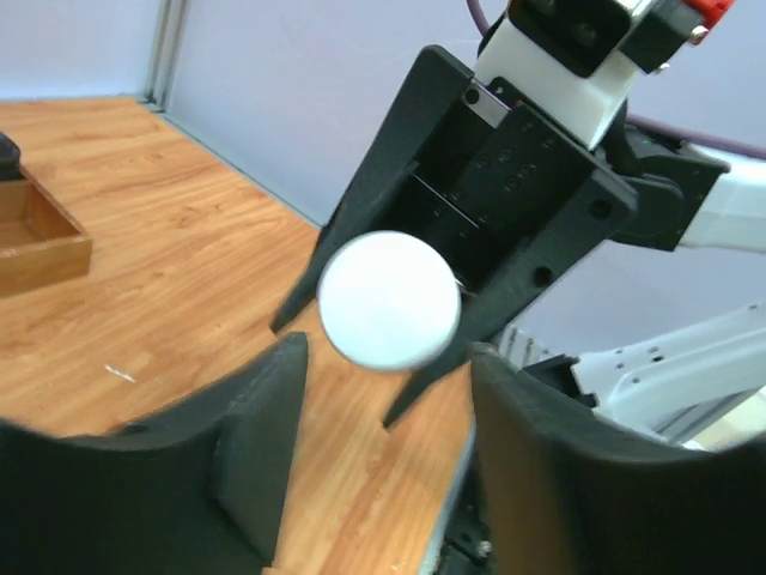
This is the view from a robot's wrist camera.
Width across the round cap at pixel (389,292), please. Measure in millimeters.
Roughly 44 millimeters
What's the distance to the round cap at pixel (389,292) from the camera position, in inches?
Roughly 5.6 inches
